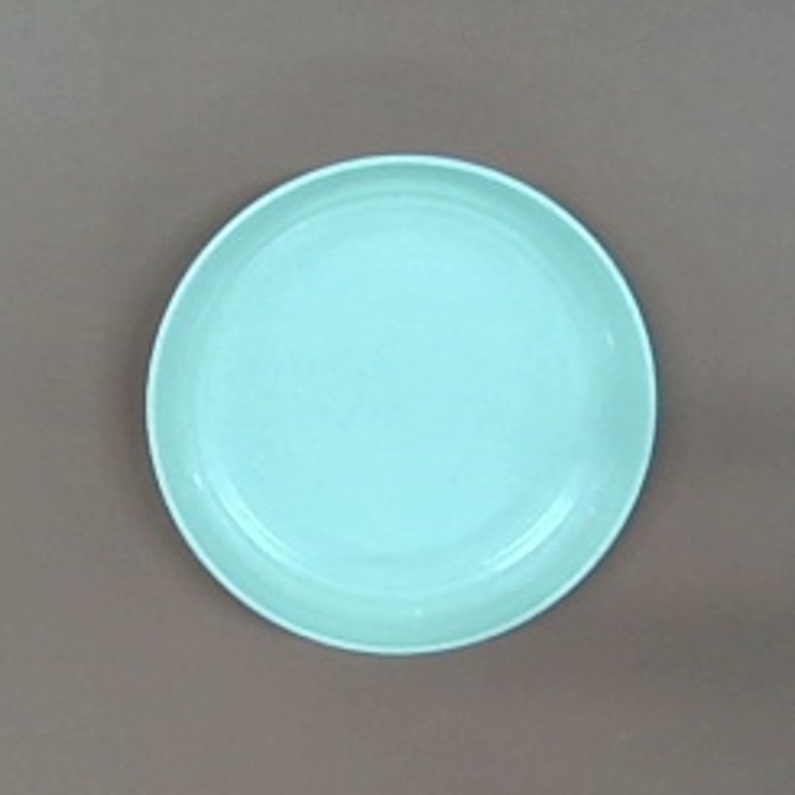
The width of the blue plate at pixel 400,407 is 19.8 centimetres.
The picture puts the blue plate at pixel 400,407 at a depth of 51.2 centimetres.
